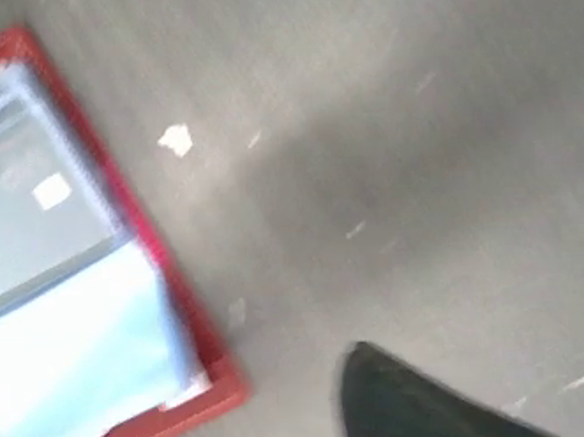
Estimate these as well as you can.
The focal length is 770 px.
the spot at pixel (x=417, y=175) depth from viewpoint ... 25.6 centimetres
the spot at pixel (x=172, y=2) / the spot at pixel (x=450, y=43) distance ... 9.0 centimetres
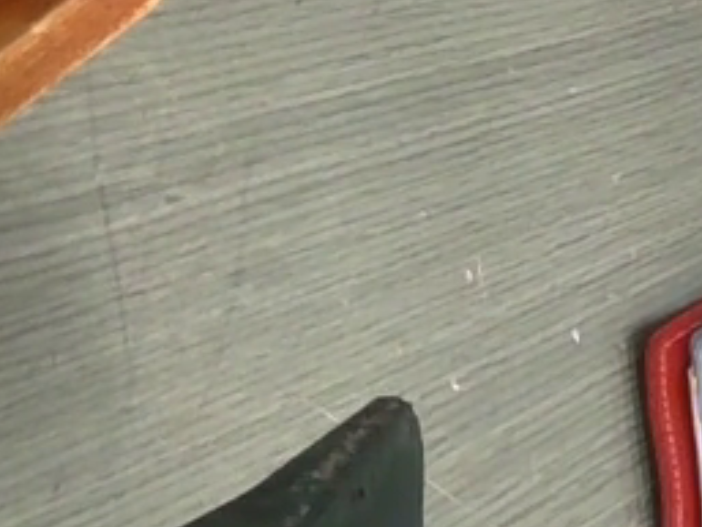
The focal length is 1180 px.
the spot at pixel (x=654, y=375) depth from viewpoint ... 26.5 centimetres
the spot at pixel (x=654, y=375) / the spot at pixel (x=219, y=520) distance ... 17.8 centimetres
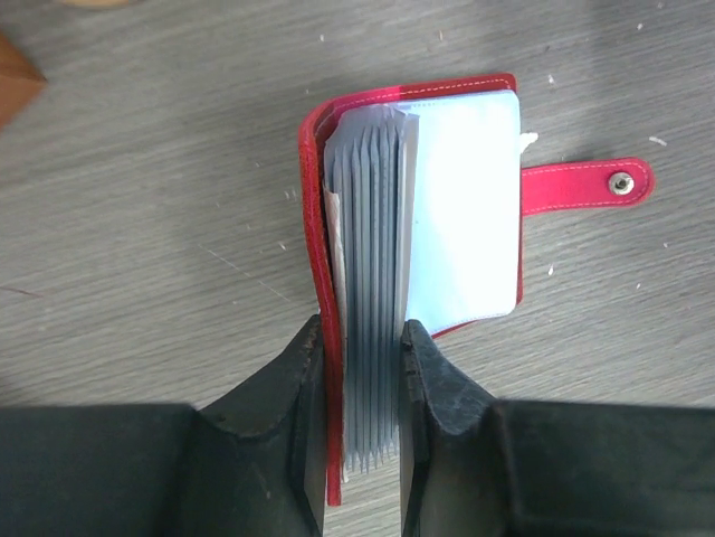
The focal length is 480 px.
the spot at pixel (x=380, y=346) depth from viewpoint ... 12.9 centimetres
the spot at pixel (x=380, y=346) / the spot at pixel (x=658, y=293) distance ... 18.5 centimetres
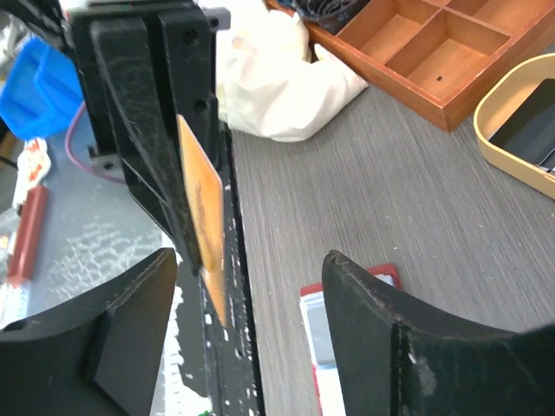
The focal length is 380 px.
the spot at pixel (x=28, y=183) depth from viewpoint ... 79.7 centimetres
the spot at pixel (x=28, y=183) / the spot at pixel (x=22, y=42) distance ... 51.6 centimetres
